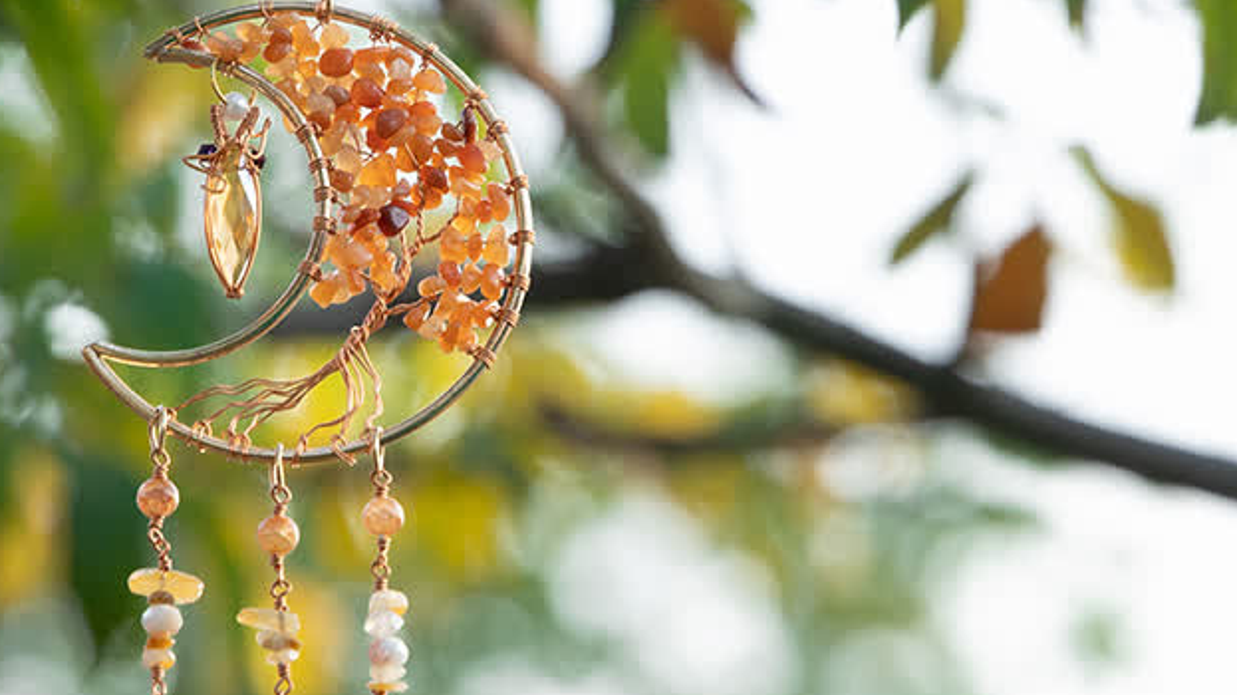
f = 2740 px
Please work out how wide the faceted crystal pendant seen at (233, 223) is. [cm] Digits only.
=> 1.1
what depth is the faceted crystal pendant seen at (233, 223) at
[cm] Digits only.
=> 58.5
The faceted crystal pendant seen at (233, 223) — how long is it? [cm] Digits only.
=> 2.9
